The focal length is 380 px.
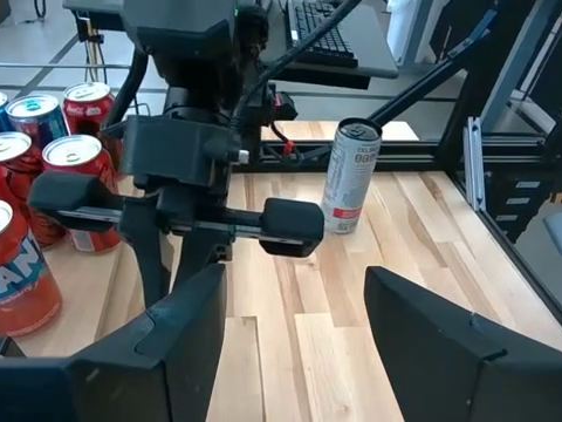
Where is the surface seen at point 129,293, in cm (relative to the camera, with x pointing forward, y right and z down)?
(43.8, -18.0, 9.8)

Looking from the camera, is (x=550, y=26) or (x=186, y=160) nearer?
(x=186, y=160)

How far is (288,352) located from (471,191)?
0.419 meters

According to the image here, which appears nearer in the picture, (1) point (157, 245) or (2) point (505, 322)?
(1) point (157, 245)

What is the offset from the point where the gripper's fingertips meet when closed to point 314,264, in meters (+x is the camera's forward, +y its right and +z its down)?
(0.392, 0.039, 0.050)

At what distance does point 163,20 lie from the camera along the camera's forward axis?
7.63 inches

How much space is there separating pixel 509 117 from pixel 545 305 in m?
2.666

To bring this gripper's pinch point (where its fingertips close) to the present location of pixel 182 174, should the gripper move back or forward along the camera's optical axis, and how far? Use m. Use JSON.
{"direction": "forward", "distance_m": 0.081}

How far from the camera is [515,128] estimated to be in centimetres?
260.6

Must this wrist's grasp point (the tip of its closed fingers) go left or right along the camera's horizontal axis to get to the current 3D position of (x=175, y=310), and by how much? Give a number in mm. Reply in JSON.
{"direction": "left", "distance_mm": 26}

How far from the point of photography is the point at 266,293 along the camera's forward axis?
18.12 inches

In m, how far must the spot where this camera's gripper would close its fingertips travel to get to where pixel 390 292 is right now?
0.030

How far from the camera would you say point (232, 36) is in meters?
0.219

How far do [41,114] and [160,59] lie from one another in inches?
9.97

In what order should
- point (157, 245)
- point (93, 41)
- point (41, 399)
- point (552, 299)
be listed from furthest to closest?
point (93, 41) > point (552, 299) > point (157, 245) > point (41, 399)

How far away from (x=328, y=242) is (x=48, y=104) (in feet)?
1.259

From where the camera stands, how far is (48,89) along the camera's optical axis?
267.3 centimetres

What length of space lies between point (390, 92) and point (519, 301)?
293.3 cm

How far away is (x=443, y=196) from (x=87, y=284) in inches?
21.50

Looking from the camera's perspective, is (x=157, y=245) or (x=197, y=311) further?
(x=157, y=245)

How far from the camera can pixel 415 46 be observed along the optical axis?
132.20 inches

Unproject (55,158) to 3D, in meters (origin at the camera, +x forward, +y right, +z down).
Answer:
(0.352, -0.216, -0.050)

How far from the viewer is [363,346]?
418 millimetres

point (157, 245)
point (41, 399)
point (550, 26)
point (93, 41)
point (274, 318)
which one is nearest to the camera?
point (41, 399)

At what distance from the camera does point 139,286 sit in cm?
44.9

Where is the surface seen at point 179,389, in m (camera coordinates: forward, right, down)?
(0.064, -0.017, 0.031)

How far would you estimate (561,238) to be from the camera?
62.1 cm
